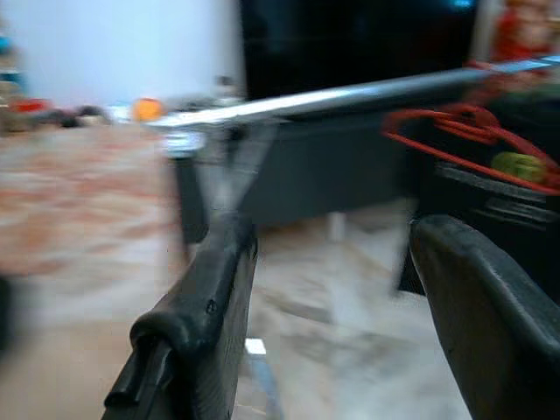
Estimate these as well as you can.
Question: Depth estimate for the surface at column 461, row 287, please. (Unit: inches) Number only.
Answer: 3.0

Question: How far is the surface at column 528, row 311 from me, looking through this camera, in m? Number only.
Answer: 0.061

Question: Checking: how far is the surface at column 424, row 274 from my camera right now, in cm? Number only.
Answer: 9.4

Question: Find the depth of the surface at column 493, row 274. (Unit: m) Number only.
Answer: 0.069

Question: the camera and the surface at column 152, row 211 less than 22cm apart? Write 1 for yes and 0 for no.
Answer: 0

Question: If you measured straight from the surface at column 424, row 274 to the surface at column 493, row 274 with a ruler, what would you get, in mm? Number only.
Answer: 26

